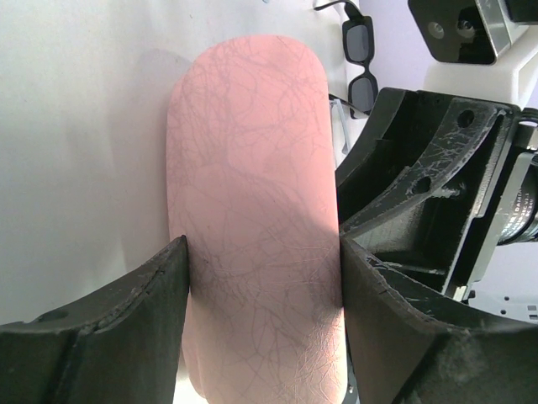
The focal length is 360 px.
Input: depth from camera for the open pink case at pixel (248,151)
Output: Roughly 13.1 cm
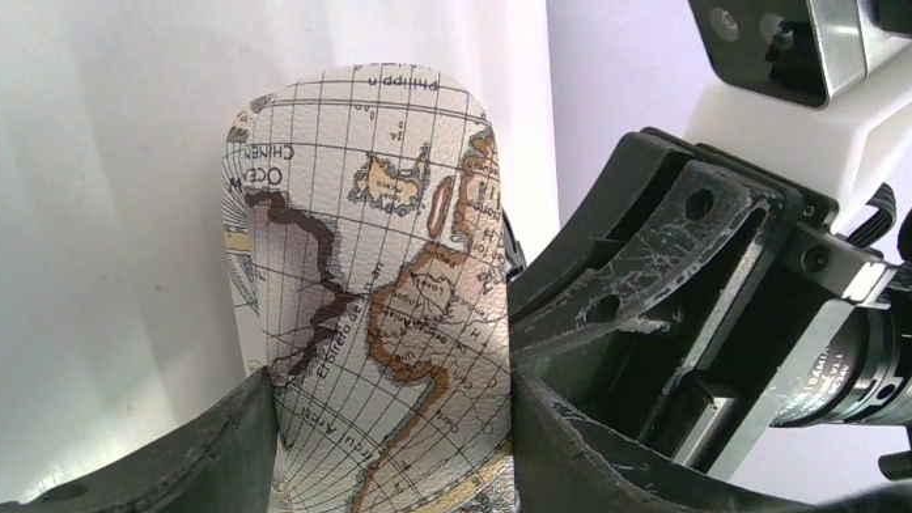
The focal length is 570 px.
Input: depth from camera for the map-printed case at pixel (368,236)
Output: Roughly 12.4 cm
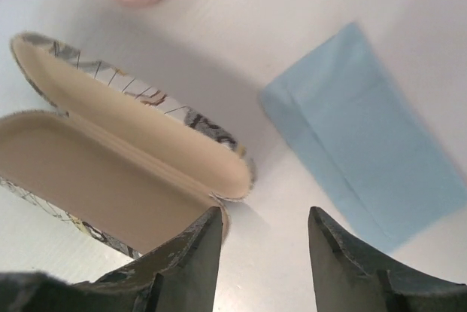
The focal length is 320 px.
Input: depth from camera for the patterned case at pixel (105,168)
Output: Roughly 20.9 cm
